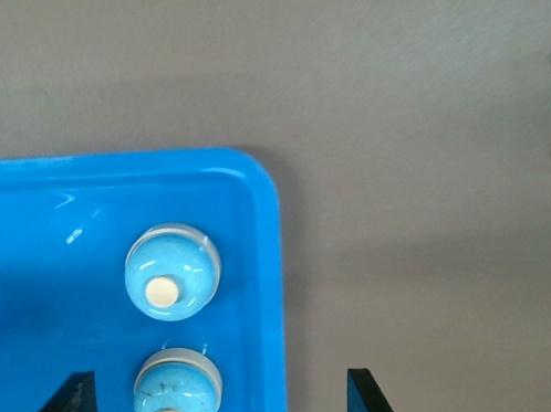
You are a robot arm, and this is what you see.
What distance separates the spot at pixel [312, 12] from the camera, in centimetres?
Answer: 26.2 centimeters.
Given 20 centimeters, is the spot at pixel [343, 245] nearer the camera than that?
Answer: No.
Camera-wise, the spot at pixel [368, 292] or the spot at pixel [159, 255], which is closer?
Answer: The spot at pixel [159, 255].
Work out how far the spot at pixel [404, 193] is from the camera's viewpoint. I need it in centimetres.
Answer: 28.8 centimeters.
